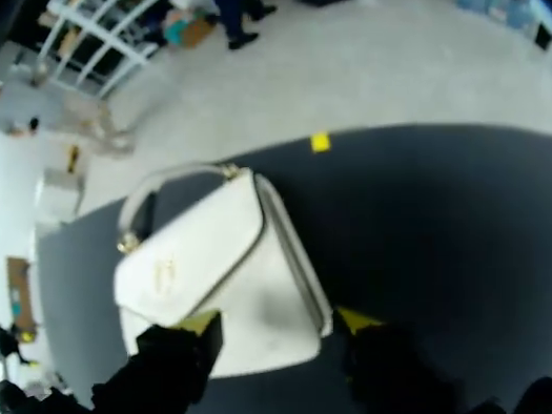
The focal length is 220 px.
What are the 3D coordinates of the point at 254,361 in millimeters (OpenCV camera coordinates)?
(-13, 96, 115)

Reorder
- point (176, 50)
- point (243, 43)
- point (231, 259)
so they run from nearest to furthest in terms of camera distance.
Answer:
point (231, 259) < point (243, 43) < point (176, 50)

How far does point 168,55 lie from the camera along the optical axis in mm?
1859

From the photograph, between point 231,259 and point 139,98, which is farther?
point 139,98

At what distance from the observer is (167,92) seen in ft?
5.296

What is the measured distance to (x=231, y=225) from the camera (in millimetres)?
141

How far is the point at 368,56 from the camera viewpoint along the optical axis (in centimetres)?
103.1

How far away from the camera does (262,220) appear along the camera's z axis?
0.442 feet

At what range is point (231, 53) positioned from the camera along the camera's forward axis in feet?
4.703

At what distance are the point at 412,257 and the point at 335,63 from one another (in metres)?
1.316

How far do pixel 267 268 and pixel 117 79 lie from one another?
3.613 metres

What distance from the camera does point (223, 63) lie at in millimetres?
1427

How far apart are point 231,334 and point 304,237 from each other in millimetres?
95

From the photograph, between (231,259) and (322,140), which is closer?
(231,259)

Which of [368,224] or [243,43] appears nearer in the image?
[368,224]

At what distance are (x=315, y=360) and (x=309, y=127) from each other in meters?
1.038

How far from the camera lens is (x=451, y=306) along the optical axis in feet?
0.407

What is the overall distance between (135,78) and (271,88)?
2209mm

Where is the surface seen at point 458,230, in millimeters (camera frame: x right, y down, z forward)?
(148, 15, 136)

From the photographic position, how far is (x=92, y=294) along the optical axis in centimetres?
30.1

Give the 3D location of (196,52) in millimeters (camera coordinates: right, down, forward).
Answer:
(-740, -1479, 1641)

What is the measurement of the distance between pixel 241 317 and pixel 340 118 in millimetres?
1055

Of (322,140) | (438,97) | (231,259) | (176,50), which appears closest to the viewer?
(231,259)
